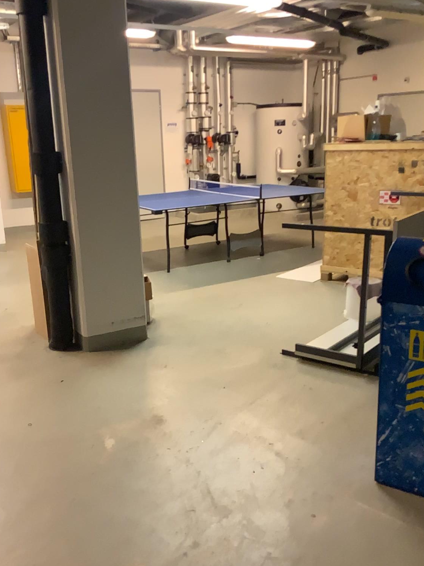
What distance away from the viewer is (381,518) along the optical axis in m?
2.40

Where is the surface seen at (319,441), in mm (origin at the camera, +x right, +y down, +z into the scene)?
(539, 800, 3006)

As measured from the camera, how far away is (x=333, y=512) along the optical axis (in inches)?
96.1

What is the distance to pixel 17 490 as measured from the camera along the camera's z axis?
2667mm

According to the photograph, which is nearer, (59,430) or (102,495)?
(102,495)

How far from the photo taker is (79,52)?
394 cm

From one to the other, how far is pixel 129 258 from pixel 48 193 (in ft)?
2.41

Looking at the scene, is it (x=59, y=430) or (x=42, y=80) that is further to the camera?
(x=42, y=80)

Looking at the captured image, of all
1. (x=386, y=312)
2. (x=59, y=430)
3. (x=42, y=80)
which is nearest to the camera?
(x=386, y=312)

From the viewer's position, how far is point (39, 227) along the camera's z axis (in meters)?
4.26

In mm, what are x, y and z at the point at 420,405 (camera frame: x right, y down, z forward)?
(861, 505, 2467)

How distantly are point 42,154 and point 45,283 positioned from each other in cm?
92

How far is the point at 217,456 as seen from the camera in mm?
2898

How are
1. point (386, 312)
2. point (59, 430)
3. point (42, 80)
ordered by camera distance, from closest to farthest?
point (386, 312) → point (59, 430) → point (42, 80)

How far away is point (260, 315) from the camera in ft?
16.3

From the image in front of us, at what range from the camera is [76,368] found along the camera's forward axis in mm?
4000

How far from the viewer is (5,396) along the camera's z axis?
3.62 metres

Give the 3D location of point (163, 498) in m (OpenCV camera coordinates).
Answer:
(-0.21, 0.93, 2.58)

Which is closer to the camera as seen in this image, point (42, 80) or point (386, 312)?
point (386, 312)

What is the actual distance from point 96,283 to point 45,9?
1830mm

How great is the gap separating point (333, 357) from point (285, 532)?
5.79ft

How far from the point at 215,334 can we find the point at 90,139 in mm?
1673

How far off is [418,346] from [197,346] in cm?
214
